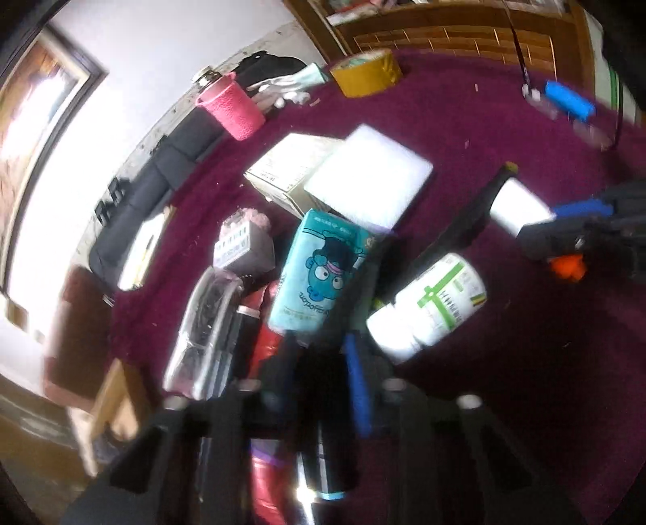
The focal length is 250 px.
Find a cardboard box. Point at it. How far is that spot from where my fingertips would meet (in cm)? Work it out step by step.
Where the fingertips would meet: at (321, 336), depth ~ 13.1 cm
Cardboard box: at (245, 252), depth ~ 18.7 cm
Forward = object depth - fingertip depth = 18.7 - 13.1 = 5.6 cm
Right of the fingertips ~ -5.9 cm
Down from the fingertips ~ -5.0 cm
Total distance = sqrt(forward**2 + right**2 + down**2) = sqrt(5.6**2 + (-5.9)**2 + (-5.0)**2) = 9.5 cm
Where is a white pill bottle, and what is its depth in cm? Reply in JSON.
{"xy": [449, 292], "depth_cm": 10.2}
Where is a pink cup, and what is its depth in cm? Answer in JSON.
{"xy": [223, 99], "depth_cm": 36.0}
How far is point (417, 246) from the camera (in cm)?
15.6
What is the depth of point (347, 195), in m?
0.17
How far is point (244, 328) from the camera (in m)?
0.14
